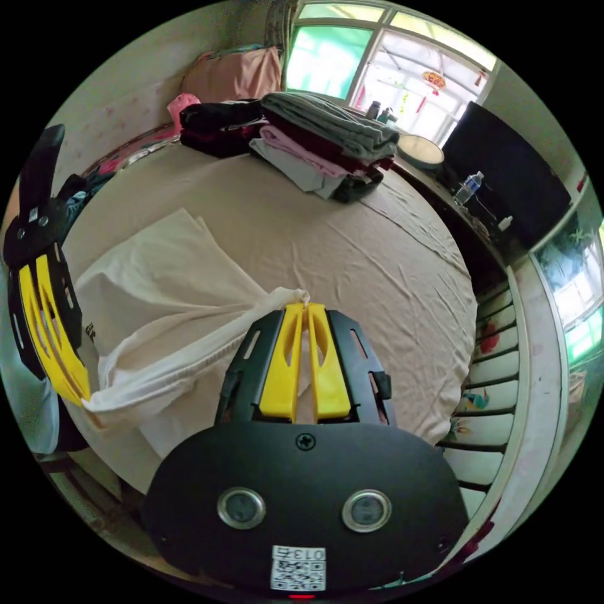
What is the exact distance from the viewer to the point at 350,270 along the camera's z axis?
1.235ft

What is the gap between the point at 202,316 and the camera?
0.882 ft

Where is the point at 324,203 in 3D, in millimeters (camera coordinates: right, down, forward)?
(63, -305, 462)

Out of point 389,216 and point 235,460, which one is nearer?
point 235,460

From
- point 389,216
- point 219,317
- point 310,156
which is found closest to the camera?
point 219,317

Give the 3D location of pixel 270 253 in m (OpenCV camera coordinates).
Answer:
(-0.068, -0.111, 0.347)

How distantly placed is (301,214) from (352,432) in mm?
465

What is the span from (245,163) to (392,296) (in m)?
0.648

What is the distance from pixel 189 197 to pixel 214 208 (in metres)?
0.110

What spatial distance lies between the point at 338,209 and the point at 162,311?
505 millimetres

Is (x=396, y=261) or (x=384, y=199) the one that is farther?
(x=384, y=199)

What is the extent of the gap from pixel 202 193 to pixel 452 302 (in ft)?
2.629

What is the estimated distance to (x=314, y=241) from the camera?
15.28 inches

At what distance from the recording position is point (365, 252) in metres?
0.412

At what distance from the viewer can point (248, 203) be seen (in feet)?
1.309

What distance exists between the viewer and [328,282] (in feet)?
1.150

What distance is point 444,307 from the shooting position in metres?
0.408

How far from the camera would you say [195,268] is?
11.76 inches

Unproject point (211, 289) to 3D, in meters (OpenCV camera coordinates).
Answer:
(-0.166, -0.034, 0.290)

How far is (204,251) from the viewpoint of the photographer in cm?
31.7

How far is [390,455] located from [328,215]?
50.1cm

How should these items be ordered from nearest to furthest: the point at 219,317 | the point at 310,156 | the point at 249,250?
the point at 219,317 → the point at 249,250 → the point at 310,156

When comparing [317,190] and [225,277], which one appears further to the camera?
[317,190]
